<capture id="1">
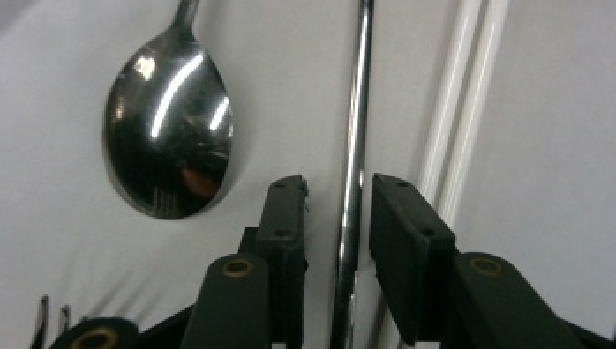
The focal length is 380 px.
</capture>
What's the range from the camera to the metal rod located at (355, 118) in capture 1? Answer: about 120 millimetres
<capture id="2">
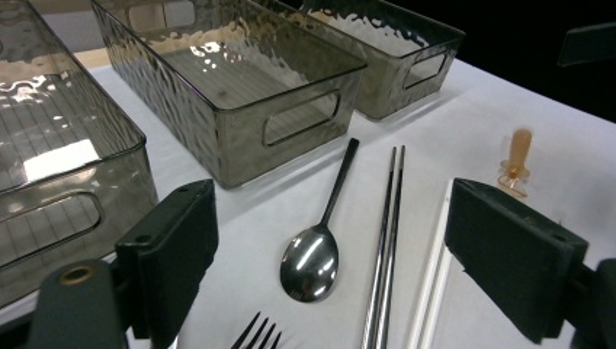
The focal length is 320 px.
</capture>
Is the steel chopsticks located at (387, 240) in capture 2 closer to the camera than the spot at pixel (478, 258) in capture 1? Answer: nope
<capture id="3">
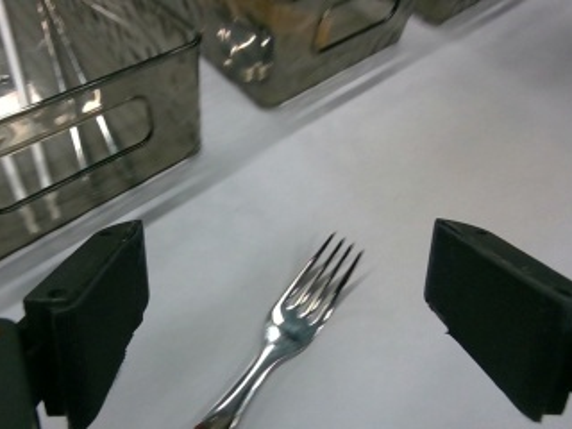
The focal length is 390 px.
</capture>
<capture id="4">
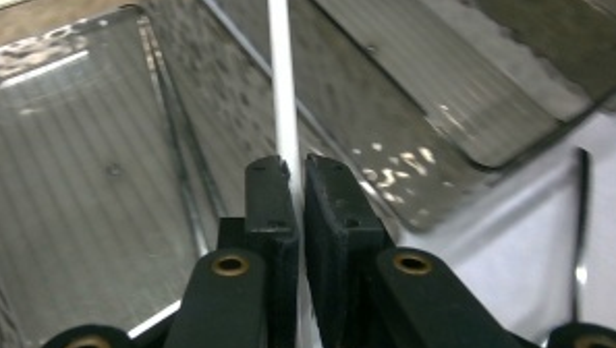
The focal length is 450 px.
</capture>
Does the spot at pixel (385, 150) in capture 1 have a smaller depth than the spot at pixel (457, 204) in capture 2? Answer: nope
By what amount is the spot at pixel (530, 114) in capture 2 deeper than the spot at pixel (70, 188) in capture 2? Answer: about 264 millimetres
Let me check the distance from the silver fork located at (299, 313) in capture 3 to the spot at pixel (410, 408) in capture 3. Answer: about 63 millimetres
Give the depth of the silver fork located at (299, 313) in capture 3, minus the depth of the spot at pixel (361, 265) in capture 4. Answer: 112 millimetres
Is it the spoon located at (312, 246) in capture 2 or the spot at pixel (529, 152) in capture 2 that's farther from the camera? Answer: the spot at pixel (529, 152) in capture 2
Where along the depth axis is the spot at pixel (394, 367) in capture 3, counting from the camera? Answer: about 183 millimetres
